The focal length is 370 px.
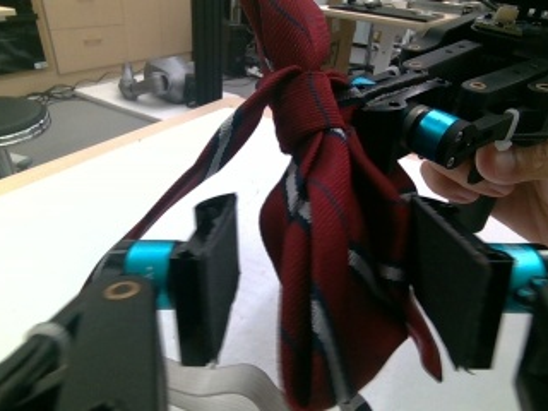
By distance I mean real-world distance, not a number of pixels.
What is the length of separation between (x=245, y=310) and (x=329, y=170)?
0.197 meters

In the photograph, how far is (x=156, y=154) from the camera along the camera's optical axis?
47.1 centimetres

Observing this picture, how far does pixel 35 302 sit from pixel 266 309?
0.537 ft

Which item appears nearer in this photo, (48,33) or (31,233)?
(31,233)

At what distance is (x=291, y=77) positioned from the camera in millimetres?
110

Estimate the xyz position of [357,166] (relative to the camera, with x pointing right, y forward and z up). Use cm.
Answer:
(2.4, 10.8, 1.1)

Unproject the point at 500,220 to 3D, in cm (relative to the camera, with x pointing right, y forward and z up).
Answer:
(13.1, 21.0, -0.8)

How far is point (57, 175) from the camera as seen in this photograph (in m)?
0.414

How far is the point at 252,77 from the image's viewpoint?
10.518ft

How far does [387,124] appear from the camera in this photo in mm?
118

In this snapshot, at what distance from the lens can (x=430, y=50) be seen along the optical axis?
0.155m

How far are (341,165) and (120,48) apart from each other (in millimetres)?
3259

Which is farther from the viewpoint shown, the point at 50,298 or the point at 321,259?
the point at 50,298

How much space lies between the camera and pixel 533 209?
19.5cm

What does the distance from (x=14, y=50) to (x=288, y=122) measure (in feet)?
9.488

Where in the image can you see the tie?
(326, 249)

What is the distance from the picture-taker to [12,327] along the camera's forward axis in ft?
0.813

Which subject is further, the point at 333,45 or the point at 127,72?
the point at 127,72
